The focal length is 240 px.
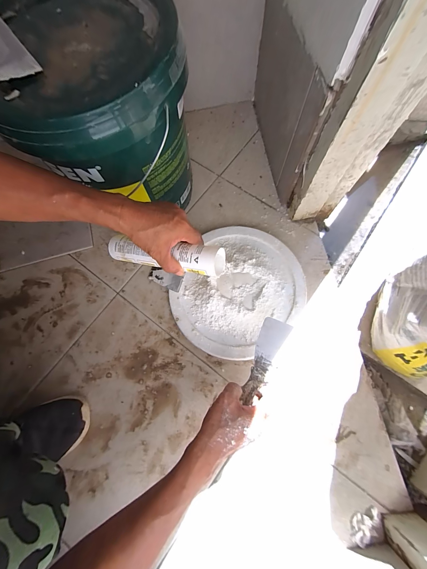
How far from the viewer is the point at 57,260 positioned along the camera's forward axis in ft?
1.951

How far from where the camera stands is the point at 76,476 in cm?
47.0

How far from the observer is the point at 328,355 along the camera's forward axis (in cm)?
51.3

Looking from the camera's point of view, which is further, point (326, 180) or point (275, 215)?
point (275, 215)

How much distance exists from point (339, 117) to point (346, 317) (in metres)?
0.401

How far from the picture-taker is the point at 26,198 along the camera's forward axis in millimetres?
295

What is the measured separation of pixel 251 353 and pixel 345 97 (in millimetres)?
444

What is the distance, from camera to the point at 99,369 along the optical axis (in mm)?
518

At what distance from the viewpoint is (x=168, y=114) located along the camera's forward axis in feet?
1.067

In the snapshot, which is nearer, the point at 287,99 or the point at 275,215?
the point at 287,99

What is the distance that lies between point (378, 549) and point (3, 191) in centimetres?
78.1

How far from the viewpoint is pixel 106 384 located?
0.509 metres

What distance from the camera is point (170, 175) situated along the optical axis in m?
0.453

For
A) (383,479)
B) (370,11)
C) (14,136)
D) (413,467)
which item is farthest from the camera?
(413,467)

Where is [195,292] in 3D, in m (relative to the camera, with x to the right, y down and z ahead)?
(-0.041, 0.018, 0.527)

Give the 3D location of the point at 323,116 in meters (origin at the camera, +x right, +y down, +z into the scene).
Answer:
(0.175, -0.266, 0.374)

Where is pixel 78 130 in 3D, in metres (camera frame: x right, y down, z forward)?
(-0.163, -0.186, 0.284)

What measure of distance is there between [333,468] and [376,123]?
0.595 m

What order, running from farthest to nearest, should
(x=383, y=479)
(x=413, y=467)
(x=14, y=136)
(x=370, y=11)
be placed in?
1. (x=413, y=467)
2. (x=383, y=479)
3. (x=14, y=136)
4. (x=370, y=11)

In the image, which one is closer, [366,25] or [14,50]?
[366,25]

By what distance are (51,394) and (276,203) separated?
2.267 ft

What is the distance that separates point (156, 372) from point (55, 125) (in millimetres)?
448

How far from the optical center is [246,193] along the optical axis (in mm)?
621
